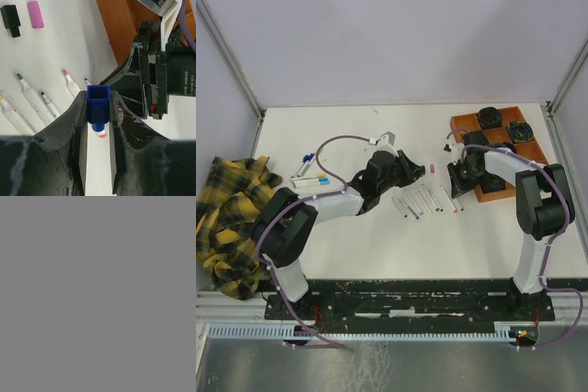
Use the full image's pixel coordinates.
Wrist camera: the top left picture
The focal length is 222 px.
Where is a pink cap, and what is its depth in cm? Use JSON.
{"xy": [35, 15], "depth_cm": 25.3}
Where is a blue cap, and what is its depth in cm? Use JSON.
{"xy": [98, 104], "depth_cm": 12.5}
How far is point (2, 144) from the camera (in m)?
0.034
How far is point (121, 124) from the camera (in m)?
0.089
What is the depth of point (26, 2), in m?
0.253
